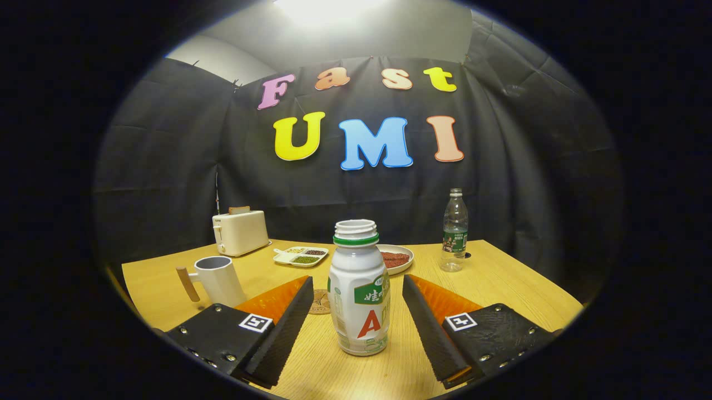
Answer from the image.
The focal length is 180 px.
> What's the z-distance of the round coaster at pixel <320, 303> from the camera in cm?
Roughly 28.4 cm.
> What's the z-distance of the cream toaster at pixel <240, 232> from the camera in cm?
Roughly 54.8 cm.
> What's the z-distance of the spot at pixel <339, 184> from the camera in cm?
Roughly 86.8 cm.
